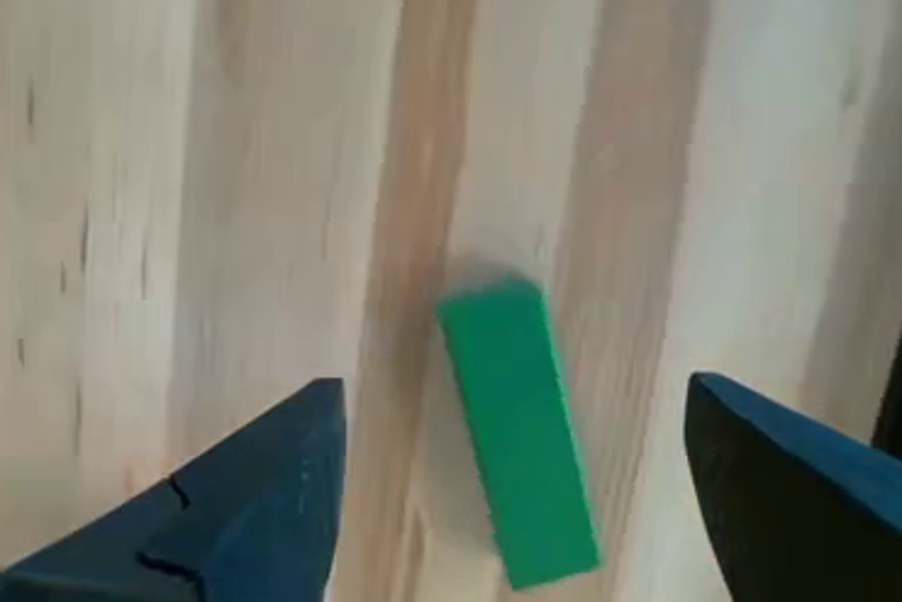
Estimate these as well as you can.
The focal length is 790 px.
The remaining forward travel before the fingers are even with the green block at (500, 347) is eight centimetres.
